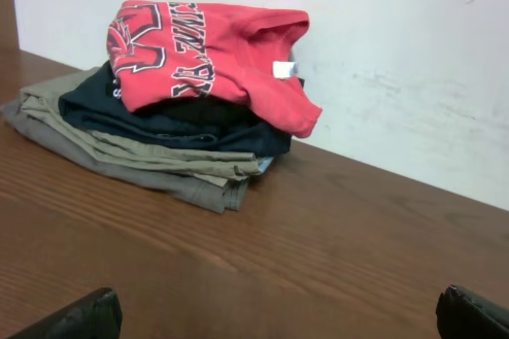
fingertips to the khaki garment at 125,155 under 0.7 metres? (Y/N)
Y
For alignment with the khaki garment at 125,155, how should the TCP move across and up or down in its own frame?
left: 0.177 metres, then down: 0.063 metres
